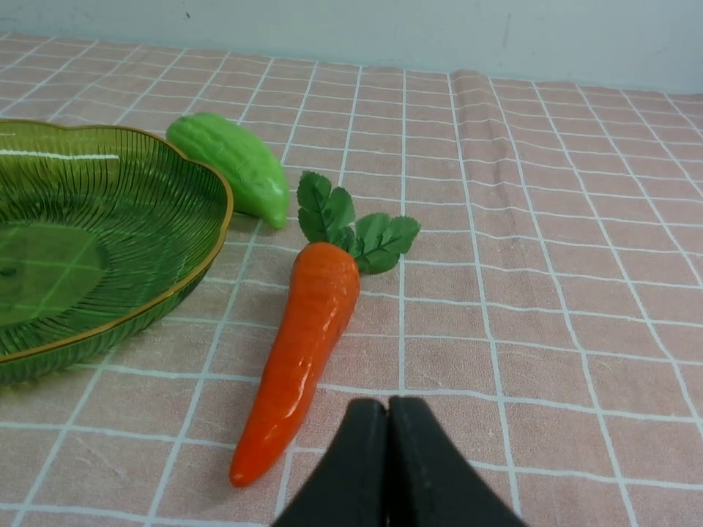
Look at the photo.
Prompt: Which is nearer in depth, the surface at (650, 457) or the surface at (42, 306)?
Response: The surface at (650, 457), by the look of it.

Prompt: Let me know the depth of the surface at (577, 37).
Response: Somewhere near 687 mm.

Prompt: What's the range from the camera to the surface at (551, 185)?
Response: It's 507 mm away.

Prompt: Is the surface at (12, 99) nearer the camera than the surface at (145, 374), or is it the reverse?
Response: The closer one is the surface at (145, 374).

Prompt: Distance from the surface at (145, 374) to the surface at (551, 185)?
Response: My estimate is 336 mm.

